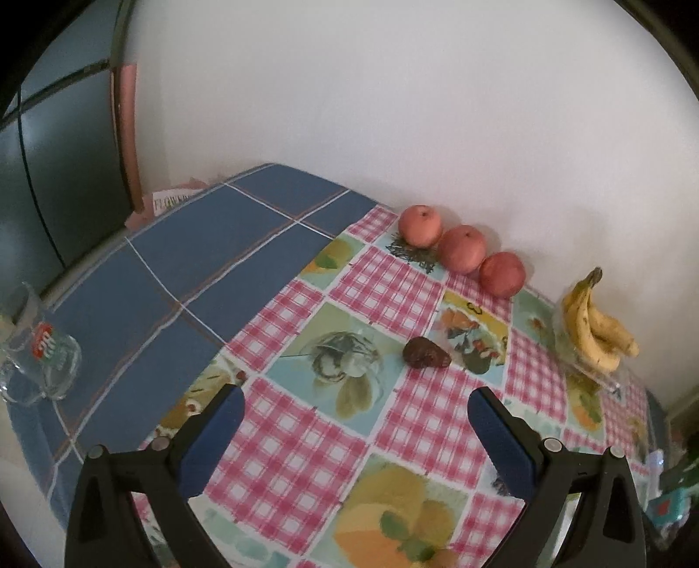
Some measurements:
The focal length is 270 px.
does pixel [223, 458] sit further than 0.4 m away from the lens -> no
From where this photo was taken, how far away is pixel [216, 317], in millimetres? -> about 266 mm
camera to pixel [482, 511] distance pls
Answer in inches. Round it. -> about 7 in
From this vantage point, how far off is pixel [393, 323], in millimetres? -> about 311 mm
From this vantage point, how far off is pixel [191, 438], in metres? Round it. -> about 0.06 m
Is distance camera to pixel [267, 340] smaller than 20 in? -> yes
